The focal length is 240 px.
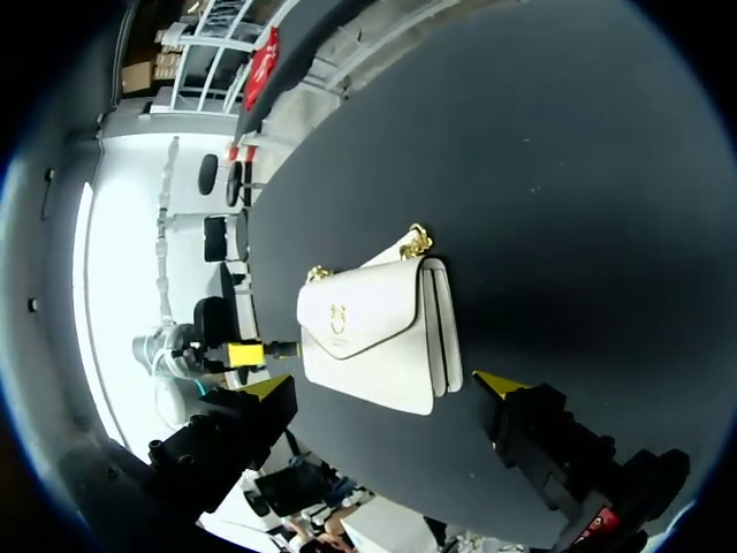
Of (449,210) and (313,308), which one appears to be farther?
(313,308)

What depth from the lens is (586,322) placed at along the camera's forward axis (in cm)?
13.6

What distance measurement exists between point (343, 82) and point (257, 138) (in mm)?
1080

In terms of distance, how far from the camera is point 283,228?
0.466m

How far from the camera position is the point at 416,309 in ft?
0.592

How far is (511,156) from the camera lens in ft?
0.540

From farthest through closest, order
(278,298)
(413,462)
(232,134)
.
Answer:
(232,134), (278,298), (413,462)

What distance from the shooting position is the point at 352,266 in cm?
31.9

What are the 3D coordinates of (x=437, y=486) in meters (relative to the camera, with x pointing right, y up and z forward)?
(0.075, -0.275, 0.245)

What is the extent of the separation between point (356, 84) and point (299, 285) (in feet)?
5.705

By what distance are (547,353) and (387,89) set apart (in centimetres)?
35.0

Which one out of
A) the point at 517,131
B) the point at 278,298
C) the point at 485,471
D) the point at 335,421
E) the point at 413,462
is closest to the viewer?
the point at 517,131

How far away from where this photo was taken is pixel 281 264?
18.98 inches

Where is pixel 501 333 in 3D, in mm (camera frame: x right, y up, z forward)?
(102, -41, 190)

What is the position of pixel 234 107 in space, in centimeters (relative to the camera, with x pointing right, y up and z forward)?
(-208.1, 251.4, 226.4)

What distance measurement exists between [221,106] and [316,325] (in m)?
3.881

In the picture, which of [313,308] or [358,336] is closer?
[358,336]

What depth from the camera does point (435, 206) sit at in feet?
0.735

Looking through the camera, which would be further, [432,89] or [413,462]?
[413,462]

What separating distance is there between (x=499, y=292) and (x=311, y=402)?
442 mm

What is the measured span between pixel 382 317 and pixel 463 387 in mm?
112

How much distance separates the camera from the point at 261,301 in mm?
604

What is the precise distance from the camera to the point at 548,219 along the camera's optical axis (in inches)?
6.01
